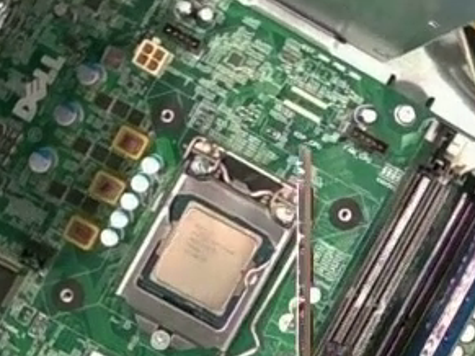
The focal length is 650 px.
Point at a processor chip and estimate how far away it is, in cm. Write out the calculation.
Location: (208, 250)
Edge pixels: (185, 297), (226, 219)
Apparent size = √((226 - 185)² + (297 - 219)²) = 88 px
Real size ≈ 3.2 cm
Distance from the camera = focal length × real size / apparent size = 650 × 3.2 / 88 = 23.6 cm
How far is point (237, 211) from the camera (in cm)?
23.4
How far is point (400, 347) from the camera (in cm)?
23.5
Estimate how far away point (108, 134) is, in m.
0.237
